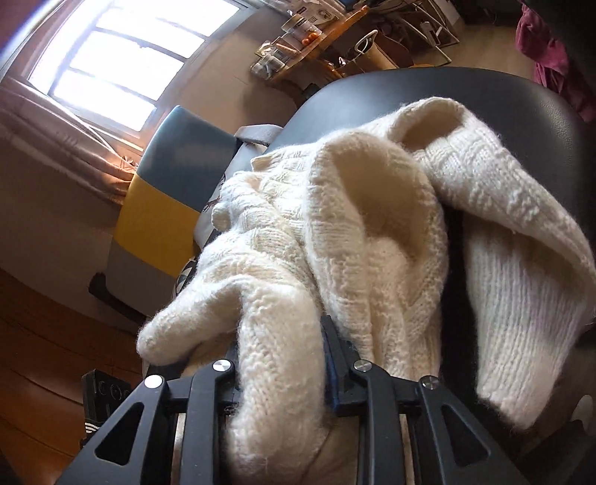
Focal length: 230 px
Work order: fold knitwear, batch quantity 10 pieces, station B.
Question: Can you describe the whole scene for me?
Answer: A room is seen at a tilt, with a cream knitted garment lying bunched up on a black padded surface. The black jaws of a gripper reach in from the bottom edge. Behind them are a chair with blue and yellow panels, a bright window with a curtain, and a wooden table with various items on it.

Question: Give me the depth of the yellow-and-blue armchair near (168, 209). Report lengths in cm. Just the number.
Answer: 85

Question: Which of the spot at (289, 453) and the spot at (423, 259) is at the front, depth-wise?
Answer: spot at (289, 453)

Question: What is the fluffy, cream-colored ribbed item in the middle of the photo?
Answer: It is a knitted garment that looks like a sweater.

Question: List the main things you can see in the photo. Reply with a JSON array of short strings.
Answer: ["cream knitted sweater", "black padded surface", "black gripper jaws", "chair with blue and yellow panels", "window", "curtain", "wooden table with items on it", "dark pink cloth"]

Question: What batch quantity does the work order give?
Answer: The work order gives a batch quantity of 10 pieces.

